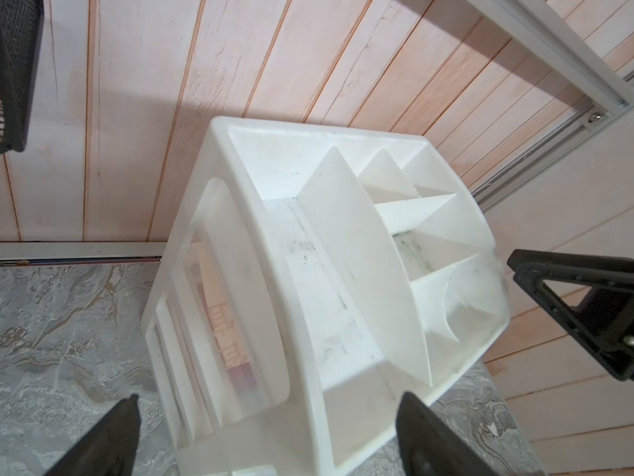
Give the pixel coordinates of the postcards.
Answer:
[225, 333]

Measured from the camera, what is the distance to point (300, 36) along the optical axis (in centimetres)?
27.6

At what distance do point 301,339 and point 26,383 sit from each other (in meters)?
0.287

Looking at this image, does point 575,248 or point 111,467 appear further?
point 575,248

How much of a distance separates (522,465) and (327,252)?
0.512 metres

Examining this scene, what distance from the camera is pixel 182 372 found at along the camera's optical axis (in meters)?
0.248

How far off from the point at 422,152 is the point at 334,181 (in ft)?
0.395

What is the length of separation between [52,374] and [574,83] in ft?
2.146

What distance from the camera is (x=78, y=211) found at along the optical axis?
1.004ft

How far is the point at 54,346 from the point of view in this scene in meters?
0.262

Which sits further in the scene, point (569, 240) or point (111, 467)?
point (569, 240)

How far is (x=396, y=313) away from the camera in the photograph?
9.02 inches

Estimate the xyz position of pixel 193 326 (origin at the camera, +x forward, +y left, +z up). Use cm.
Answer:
(21.4, 9.2, -6.1)

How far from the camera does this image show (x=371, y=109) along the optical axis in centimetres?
38.5

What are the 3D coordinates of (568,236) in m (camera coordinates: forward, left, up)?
(0.598, -0.416, 0.004)

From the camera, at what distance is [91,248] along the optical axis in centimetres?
33.4

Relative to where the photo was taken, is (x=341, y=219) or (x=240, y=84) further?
(x=240, y=84)

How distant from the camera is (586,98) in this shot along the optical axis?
0.546 metres
